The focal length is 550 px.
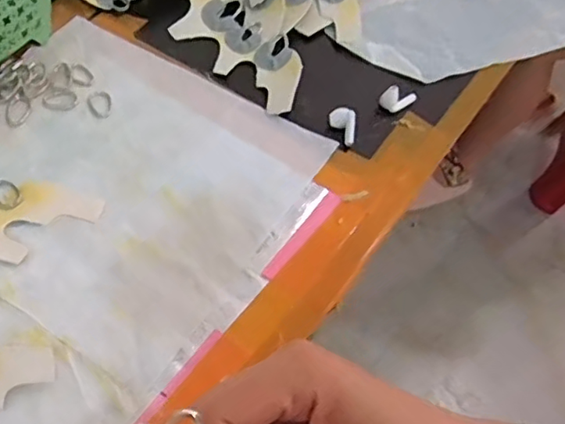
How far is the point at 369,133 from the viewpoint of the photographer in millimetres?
484

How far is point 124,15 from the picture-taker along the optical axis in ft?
1.74

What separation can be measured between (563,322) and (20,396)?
121.9 centimetres

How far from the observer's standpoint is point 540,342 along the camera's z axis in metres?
1.24

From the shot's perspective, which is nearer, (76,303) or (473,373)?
(76,303)

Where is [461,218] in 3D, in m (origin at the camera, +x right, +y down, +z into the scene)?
(0.420, 0.032, 1.473)

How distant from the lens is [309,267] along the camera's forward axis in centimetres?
39.6

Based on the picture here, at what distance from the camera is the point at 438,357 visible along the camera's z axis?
120.3 cm

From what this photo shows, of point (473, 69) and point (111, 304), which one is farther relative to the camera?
point (473, 69)

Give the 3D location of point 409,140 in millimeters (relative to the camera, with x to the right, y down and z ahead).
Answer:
(95, -52, 487)

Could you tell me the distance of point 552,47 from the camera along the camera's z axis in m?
0.58

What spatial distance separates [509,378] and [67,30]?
1084 mm

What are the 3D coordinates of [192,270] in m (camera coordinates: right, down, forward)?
(-0.064, 0.042, 0.377)

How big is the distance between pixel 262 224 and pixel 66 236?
0.14 meters

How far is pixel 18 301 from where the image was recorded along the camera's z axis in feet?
1.10

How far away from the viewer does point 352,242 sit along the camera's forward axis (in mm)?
417

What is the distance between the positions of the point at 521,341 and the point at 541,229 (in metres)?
0.36

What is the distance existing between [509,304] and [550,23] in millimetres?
748

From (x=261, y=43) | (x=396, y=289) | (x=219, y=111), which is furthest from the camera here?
(x=396, y=289)

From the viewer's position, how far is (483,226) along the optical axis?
1.48 m

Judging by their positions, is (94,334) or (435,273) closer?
(94,334)

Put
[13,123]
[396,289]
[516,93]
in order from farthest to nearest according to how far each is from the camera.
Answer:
1. [516,93]
2. [396,289]
3. [13,123]

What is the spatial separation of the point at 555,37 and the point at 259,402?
1.671 feet
